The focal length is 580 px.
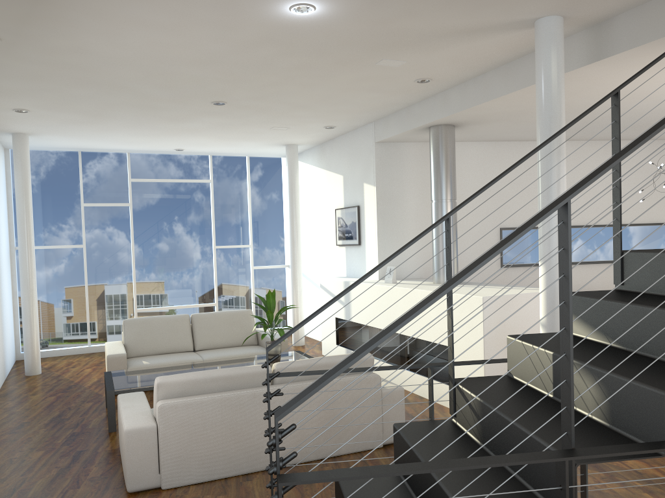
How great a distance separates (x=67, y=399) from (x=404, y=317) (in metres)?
4.27

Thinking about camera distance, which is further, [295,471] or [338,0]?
[295,471]

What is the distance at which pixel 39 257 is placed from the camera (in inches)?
263

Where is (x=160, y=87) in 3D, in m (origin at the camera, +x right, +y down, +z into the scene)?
(-1.26, -1.29, 4.20)

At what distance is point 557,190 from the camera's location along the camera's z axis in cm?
310

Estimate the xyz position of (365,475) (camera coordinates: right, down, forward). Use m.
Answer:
(0.08, 0.48, 1.31)

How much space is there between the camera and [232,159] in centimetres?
759

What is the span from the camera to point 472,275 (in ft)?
19.2

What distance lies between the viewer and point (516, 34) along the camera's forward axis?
3.32 meters

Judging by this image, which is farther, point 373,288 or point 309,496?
point 373,288

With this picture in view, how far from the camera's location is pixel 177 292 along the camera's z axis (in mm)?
7340

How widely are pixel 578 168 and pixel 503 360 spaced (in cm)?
420

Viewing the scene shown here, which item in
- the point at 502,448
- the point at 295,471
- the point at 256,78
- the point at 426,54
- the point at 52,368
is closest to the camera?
the point at 502,448

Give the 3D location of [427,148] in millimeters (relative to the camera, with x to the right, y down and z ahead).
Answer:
(948, -1151, 5739)

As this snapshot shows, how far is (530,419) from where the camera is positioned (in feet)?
5.89

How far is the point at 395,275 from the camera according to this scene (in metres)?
5.21

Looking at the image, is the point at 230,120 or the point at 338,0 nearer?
the point at 338,0

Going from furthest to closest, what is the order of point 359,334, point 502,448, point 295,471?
point 359,334 → point 295,471 → point 502,448

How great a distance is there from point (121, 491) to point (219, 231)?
16.0 ft

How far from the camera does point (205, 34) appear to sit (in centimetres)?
317

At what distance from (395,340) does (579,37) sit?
8.75ft

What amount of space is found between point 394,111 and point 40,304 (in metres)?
4.62

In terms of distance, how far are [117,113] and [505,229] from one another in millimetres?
3848
